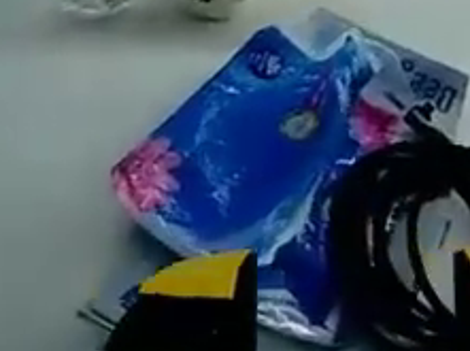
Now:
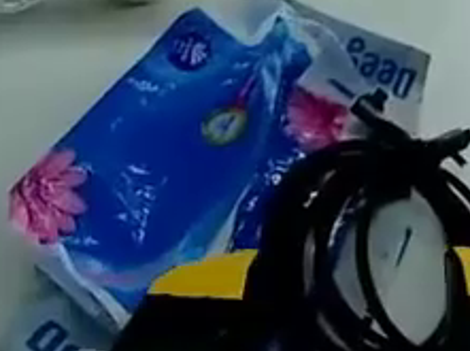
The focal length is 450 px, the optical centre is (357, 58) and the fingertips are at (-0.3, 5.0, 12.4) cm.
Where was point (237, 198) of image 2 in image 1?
[312, 185]
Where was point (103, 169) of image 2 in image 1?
[195, 155]
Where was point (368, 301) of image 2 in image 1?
[417, 275]
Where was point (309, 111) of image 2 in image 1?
[366, 119]
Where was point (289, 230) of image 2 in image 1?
[352, 215]
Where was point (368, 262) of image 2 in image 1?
[417, 244]
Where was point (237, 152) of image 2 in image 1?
[310, 147]
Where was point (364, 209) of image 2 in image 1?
[412, 202]
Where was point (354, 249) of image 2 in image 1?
[405, 233]
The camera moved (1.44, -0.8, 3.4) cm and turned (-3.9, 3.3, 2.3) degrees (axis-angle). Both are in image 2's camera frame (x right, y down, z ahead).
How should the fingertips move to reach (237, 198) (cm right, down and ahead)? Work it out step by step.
Match in image 1: (312, 185)
Lens distortion: too large to triangulate
Estimated depth ≈ 13.5 cm
Right of the camera ≈ -3.8 cm
Down from the camera ≈ 4.5 cm
From the fingertips = (right, down, depth) − fingertips = (-3.8, 4.5, 13.5) − (-0.3, 5.0, 12.4) = (-3.5, -0.5, 1.1) cm
Between the fingers? maybe
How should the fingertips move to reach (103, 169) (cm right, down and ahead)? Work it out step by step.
Match in image 1: (195, 155)
Lens distortion: too large to triangulate
Estimated depth ≈ 13.3 cm
Right of the camera ≈ -8.7 cm
Down from the camera ≈ 3.8 cm
From the fingertips = (right, down, depth) − fingertips = (-8.7, 3.8, 13.3) − (-0.3, 5.0, 12.4) = (-8.4, -1.2, 0.9) cm
Between the fingers? no
